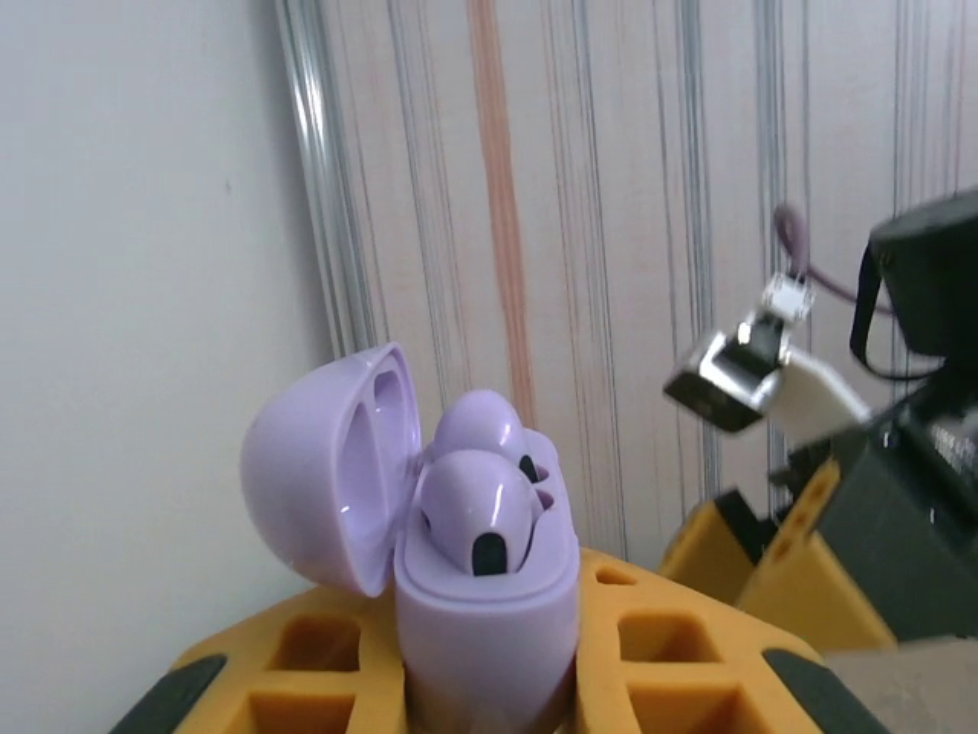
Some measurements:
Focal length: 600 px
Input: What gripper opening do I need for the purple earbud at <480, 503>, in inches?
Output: 0.5 inches
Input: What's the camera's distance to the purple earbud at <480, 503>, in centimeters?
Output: 6.0 centimeters
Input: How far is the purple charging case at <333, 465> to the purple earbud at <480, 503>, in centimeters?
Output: 1.5 centimeters
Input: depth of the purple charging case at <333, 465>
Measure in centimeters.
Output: 5.7 centimeters
